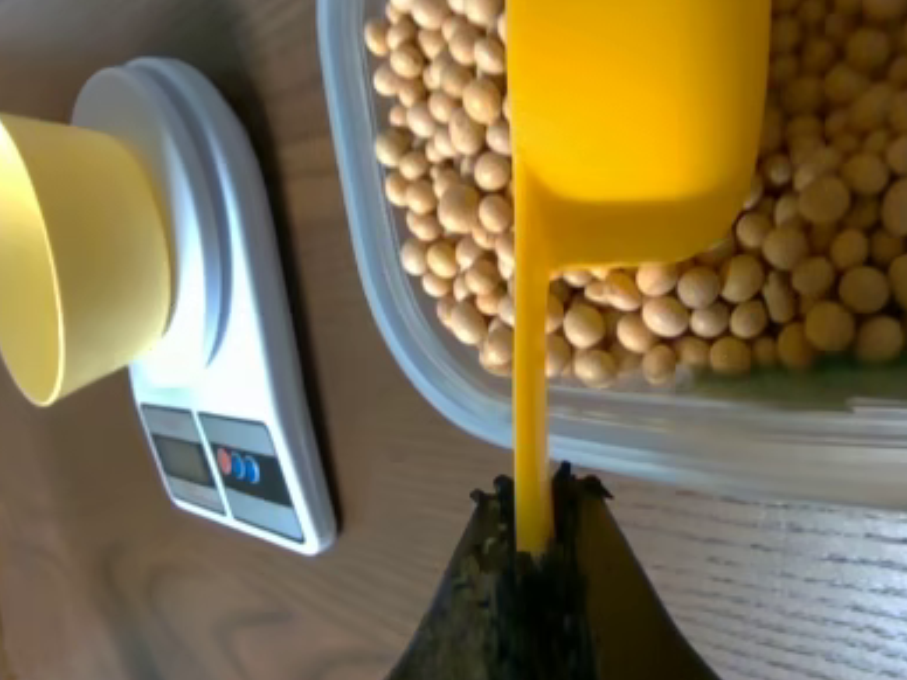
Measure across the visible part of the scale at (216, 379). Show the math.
Actual size ≈ 21.6 cm
Edge pixels: (147, 60), (253, 536)
Size in the image = √((253 − 147)² + (536 − 60)²) = 488 px
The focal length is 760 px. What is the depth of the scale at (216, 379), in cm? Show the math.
Depth = focal length × actual size / size in the image = 760 × 21.6 / 488 = 33.6 cm
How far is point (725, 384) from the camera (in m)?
0.114
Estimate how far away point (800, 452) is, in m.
0.100
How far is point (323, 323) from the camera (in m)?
0.305
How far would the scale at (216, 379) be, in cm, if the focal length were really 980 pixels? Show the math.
Depth = focal length × actual size / size in the image = 980 × 21.6 / 488 = 43.4 cm
